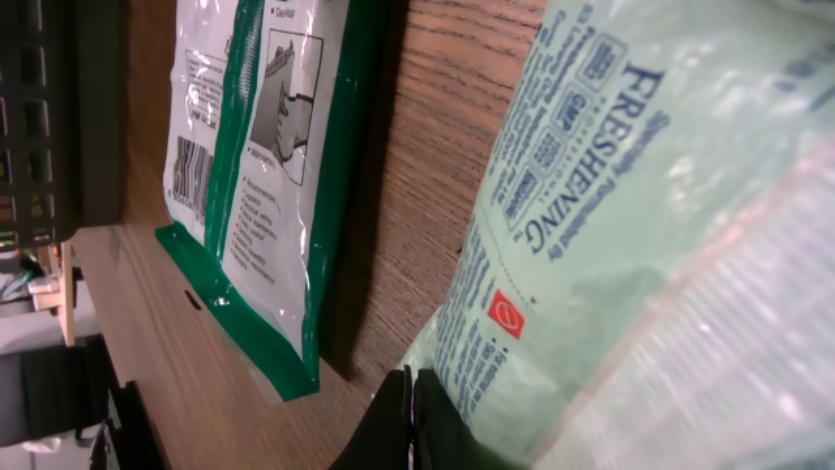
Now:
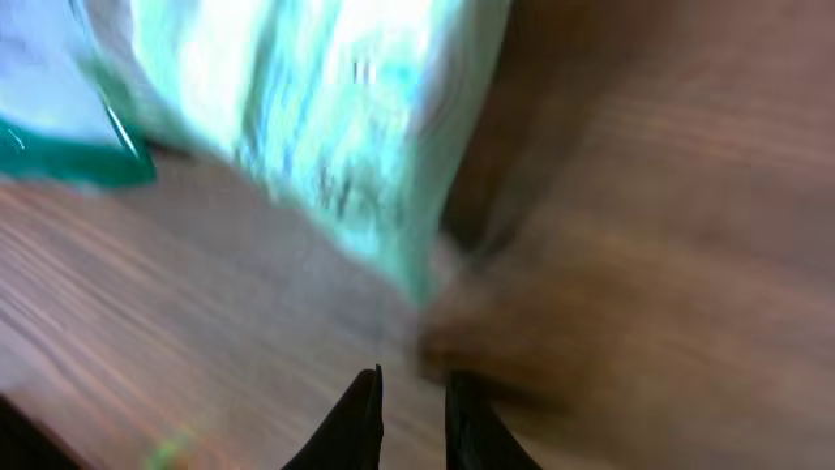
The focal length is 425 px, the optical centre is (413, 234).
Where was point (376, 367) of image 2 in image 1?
on the gripper
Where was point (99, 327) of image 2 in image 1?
[228, 410]
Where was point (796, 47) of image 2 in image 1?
out of view
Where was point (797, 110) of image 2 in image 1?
out of view
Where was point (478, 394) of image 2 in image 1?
on the gripper
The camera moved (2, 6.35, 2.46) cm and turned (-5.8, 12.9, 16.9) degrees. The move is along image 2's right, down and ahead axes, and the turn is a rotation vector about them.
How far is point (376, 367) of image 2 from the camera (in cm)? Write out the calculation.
In image 1: it moves with the camera, so can't triangulate
Depth ≈ 10.7 cm
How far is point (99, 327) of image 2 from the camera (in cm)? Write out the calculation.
In image 1: (228, 410)
Lens distortion: small
With the camera's turn undone = (228, 410) rotated by (5.8, -12.9, -16.9) degrees = (174, 442)
Shift in y = 442 - 327 = 115 px
Pixels from centre = 442 - 234 = 208 px
Depth = (focal length · move down - pixels from centre · move ahead) / shift = (425 · 6.35 - 208 · 2.46) / 115 = (2698.75 - 511.68) / 115 = 2187.07 / 115 = 19.0 cm
